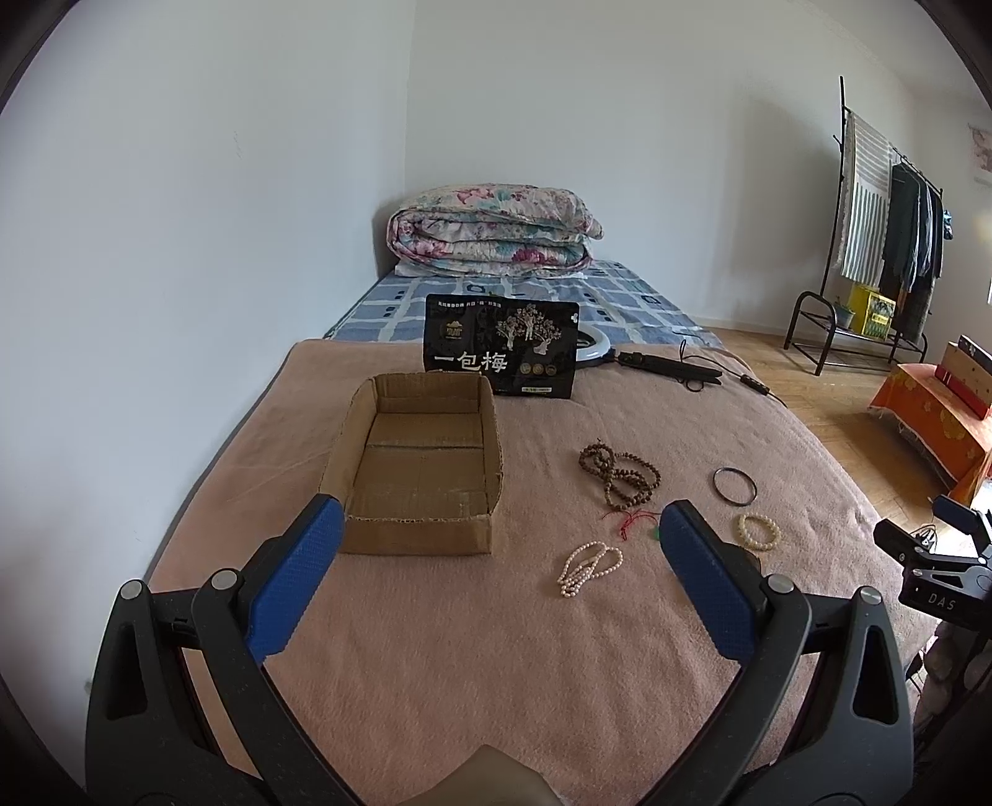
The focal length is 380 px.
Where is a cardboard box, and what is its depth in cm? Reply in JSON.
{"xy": [415, 465], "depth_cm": 44.9}
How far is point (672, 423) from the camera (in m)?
0.551
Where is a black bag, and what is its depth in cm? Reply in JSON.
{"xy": [521, 342], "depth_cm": 58.1}
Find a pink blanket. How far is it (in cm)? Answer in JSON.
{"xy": [411, 661], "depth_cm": 24.9}
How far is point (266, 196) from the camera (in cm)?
51.3
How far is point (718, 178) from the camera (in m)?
1.513
